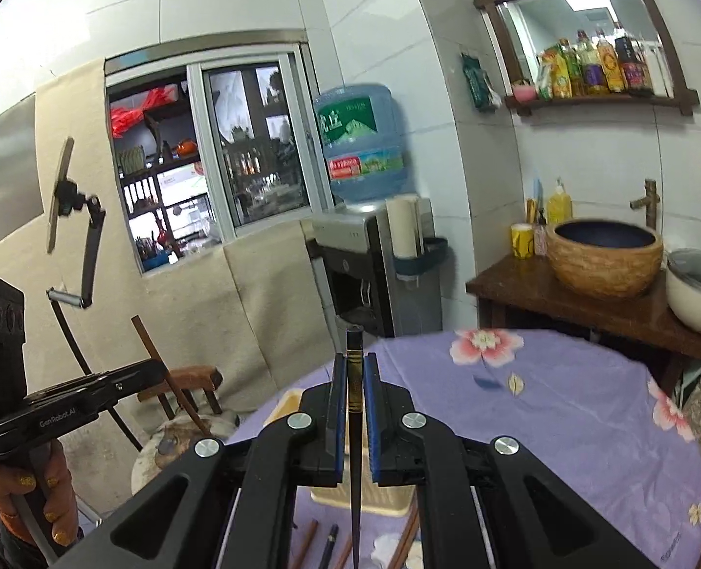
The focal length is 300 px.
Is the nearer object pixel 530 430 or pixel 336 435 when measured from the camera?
pixel 336 435

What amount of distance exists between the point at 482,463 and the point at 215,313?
3.424ft

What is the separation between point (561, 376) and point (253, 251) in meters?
0.969

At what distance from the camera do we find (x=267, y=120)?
40.83 inches

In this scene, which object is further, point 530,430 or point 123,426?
point 123,426

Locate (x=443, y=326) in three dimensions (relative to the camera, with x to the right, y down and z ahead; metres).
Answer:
(0.371, 0.167, 1.152)

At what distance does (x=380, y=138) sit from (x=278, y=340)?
2.655 ft

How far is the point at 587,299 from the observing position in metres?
0.598

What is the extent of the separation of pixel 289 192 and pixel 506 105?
0.919 metres

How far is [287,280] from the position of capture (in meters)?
1.101

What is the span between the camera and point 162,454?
1.769ft

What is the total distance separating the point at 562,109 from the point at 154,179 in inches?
59.76

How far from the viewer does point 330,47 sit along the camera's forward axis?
981 mm

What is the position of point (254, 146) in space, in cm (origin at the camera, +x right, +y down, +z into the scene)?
(-37.2, -53.4, 103.4)

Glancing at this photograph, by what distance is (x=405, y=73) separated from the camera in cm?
79.9

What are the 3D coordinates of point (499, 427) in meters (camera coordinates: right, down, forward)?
(0.221, 0.213, 0.371)

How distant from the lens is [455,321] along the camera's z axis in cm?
106.9

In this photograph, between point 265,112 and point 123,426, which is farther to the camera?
point 265,112

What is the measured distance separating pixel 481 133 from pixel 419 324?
0.701m

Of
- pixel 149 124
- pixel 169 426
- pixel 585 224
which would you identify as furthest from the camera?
pixel 149 124

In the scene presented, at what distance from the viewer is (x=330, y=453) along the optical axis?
68mm

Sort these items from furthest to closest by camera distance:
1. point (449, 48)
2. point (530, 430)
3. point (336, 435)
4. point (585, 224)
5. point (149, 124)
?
point (149, 124), point (585, 224), point (449, 48), point (530, 430), point (336, 435)

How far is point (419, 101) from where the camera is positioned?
0.816m
